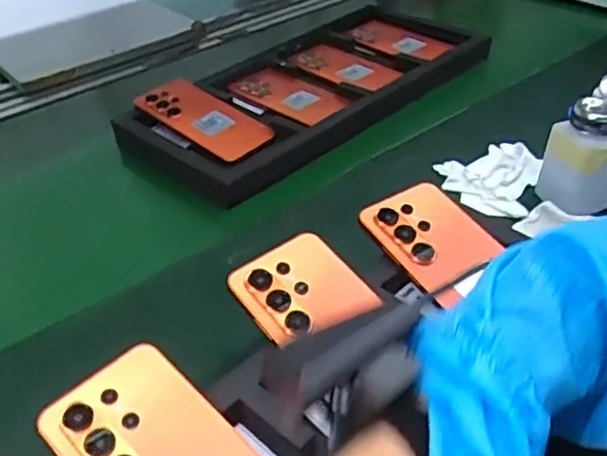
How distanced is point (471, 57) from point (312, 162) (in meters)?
0.33

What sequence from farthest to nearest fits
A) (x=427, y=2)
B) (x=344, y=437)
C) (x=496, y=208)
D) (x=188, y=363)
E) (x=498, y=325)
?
(x=427, y=2) > (x=496, y=208) > (x=188, y=363) > (x=498, y=325) > (x=344, y=437)

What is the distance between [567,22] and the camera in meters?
1.02

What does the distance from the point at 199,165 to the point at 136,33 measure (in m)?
0.48

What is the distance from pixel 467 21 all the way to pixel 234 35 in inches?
19.46

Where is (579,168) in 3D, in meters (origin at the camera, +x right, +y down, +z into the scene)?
(0.245, -0.053, 0.567)

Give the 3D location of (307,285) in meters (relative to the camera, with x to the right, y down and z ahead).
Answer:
(0.003, 0.039, 0.428)

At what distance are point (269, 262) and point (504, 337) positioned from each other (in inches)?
7.37

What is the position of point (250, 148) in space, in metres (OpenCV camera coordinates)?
(-0.057, -0.086, 0.690)

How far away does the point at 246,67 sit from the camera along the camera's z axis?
0.82 m

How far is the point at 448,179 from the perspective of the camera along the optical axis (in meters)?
0.63

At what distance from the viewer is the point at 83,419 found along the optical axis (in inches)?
13.76

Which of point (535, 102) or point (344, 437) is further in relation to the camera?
point (535, 102)

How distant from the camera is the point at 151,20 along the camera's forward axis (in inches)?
39.42

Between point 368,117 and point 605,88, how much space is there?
0.25 meters

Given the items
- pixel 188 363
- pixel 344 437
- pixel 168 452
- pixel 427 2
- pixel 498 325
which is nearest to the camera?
pixel 344 437

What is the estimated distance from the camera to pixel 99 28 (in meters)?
1.02

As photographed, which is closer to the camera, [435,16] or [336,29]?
[336,29]

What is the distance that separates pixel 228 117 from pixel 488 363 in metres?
0.50

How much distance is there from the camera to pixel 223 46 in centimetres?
96.0

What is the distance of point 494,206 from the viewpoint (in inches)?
23.68

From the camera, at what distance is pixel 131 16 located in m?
1.01

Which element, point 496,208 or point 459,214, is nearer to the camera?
point 459,214
